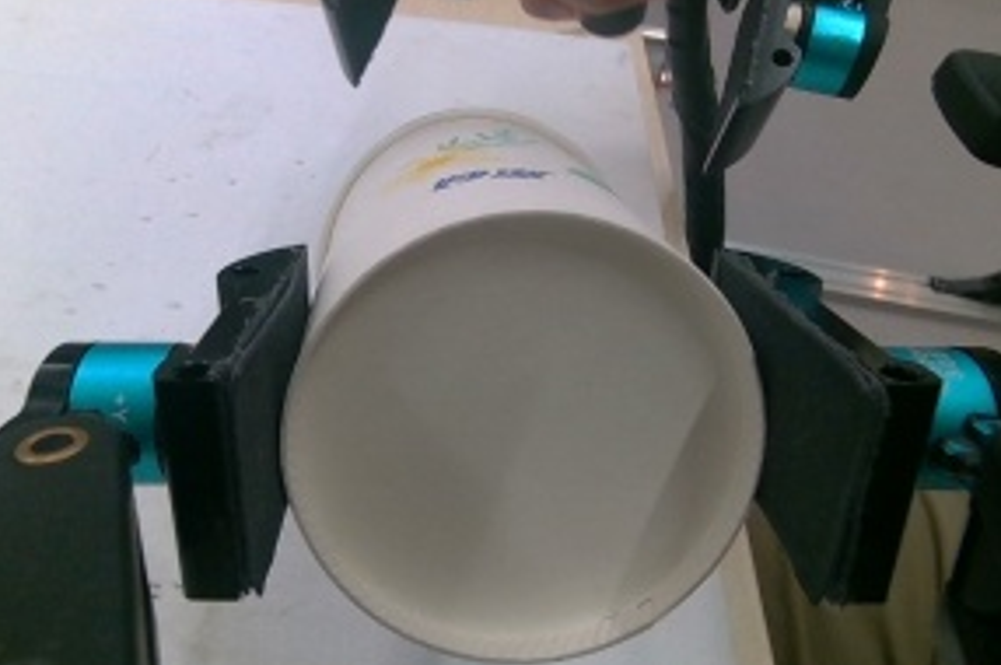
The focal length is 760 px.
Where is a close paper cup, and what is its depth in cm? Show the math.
Location: (519, 449)
Edge pixels: (329, 573), (660, 242)
Apparent span = √((660 − 329)² + (573 − 242)²) = 468 px
Physical span ≈ 5.0 cm
Depth = focal length × physical span / apparent span = 760 × 5.0 / 468 = 8.1 cm
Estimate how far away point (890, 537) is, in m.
0.070
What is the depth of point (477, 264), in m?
0.072
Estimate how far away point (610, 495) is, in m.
0.080
